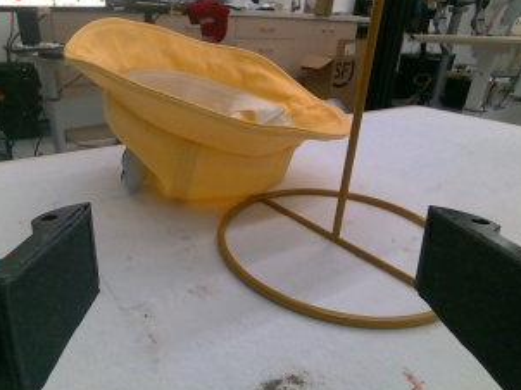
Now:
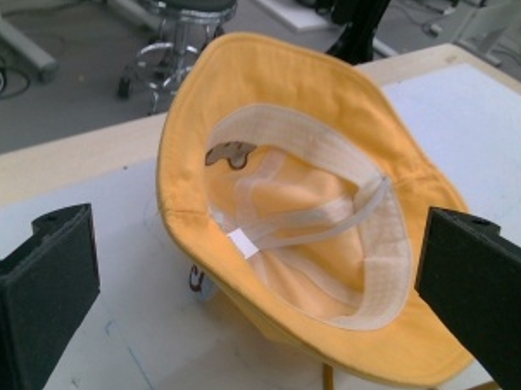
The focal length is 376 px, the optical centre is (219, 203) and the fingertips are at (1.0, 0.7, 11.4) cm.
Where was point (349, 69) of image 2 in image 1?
[245, 52]
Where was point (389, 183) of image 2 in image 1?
[281, 110]
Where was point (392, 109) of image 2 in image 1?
[282, 73]
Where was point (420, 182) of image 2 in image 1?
[308, 108]
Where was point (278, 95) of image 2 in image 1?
[192, 68]
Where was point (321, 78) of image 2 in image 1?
[225, 58]
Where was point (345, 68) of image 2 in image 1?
[244, 52]
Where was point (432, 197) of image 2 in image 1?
[317, 115]
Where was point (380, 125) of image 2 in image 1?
[274, 81]
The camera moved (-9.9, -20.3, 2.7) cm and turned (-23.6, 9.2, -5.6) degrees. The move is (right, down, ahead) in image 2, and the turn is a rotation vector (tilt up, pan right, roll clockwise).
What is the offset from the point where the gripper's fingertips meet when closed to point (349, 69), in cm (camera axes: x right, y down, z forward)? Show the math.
Match in image 1: (245, 52)
Lens distortion: small
Without the rotation = (245, 52) rotated by (23.6, -9.2, 5.6) degrees = (211, -177)
Shift in y = -177 − 69 = -246 px
Pixels from centre = -177 − 203 = -380 px
Depth = (focal length × move down − pixels from centre × move ahead) / shift = (376 × (-20.3) − (-380) × 2.7) / (-246) = (-7632.8 − (-1026)) / (-246) = -6606.8 / (-246) = 26.9 cm
Right of the camera = (x − centre x) × depth / focal length = (349 − 219) × 26.9 / 376 = 9.3 cm
Down from the camera = (y − centre y) × depth / focal length = (69 − 203) × 26.9 / 376 = -9.6 cm
From the fingertips = (right, down, depth) − fingertips = (9.3, -9.6, 26.9) − (1.0, 0.7, 11.4) = (8.3, -10.3, 15.5) cm
Between the fingers? no
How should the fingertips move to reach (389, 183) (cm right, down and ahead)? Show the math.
Match in image 1: (281, 110)
Lens distortion: small
Without the rotation = (281, 110) rotated by (23.6, -9.2, 5.6) degrees = (245, -76)
Shift in y = -76 − 183 = -259 px
Pixels from centre = -76 − 203 = -279 px
Depth = (focal length × move down − pixels from centre × move ahead) / shift = (376 × (-20.3) − (-279) × 2.7) / (-259) = (-7632.8 − (-753.3)) / (-259) = -6879.5 / (-259) = 26.6 cm
Right of the camera = (x − centre x) × depth / focal length = (389 − 219) × 26.6 / 376 = 12.0 cm
Down from the camera = (y − centre y) × depth / focal length = (183 − 203) × 26.6 / 376 = -1.4 cm
From the fingertips = (right, down, depth) − fingertips = (12.0, -1.4, 26.6) − (1.0, 0.7, 11.4) = (11.0, -2.1, 15.2) cm
Between the fingers? no
